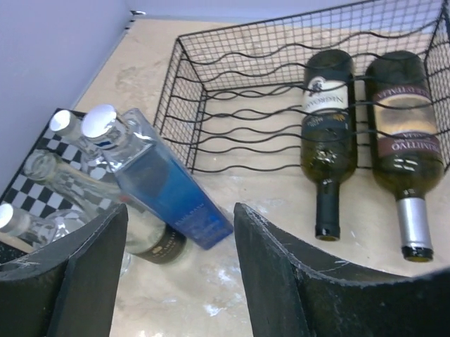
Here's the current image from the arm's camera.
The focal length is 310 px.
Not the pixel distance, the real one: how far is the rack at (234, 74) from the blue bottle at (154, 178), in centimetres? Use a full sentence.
The rack at (234, 74) and the blue bottle at (154, 178) sit about 42.0 cm from each other.
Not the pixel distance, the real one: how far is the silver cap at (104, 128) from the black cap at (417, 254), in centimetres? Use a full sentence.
The silver cap at (104, 128) and the black cap at (417, 254) sit about 35.4 cm from each other.
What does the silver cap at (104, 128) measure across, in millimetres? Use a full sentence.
To fit around the silver cap at (104, 128), the fingers should spread 38 mm.
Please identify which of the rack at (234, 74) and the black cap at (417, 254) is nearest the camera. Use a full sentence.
Between the rack at (234, 74) and the black cap at (417, 254), the one that comes first in depth is the black cap.
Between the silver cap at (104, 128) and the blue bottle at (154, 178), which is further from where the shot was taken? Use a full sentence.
Of the blue bottle at (154, 178) and the silver cap at (104, 128), the more remote from the camera is the blue bottle.
